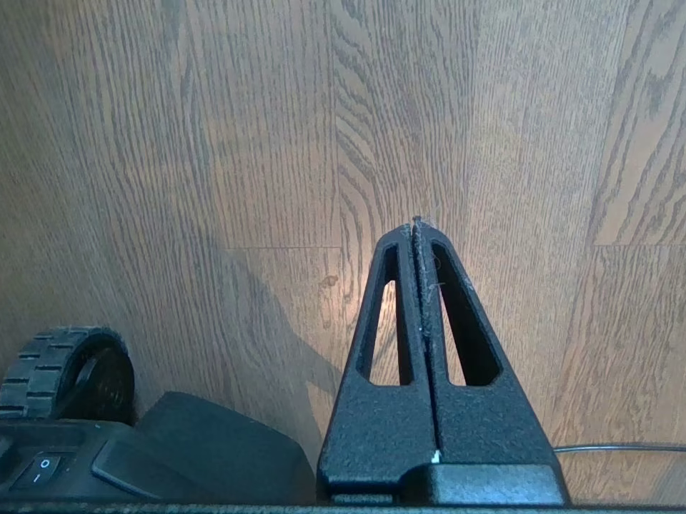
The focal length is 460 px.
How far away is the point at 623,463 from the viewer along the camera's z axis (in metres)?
0.550

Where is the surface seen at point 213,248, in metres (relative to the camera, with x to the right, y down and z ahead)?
(-0.134, -0.009, 0.488)

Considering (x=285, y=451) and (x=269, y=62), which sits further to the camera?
(x=285, y=451)

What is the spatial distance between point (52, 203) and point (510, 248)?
46.4cm

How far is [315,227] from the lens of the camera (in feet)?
1.532

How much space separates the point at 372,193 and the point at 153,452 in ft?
0.945

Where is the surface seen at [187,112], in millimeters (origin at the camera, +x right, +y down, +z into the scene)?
(-142, -133, 435)

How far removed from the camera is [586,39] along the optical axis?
1.226 ft

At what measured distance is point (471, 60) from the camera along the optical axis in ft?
1.280

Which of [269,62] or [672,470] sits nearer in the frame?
[269,62]

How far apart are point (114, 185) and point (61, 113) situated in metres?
0.077

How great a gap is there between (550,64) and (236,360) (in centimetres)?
44.6

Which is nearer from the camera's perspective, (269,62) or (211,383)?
(269,62)

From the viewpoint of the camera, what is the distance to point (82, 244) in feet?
1.645

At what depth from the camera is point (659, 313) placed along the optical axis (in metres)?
0.464

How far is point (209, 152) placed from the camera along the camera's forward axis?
44.8cm

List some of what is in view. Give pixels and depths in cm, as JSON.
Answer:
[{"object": "base wheel", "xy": [62, 371], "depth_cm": 44.1}]

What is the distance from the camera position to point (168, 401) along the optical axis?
19.80 inches
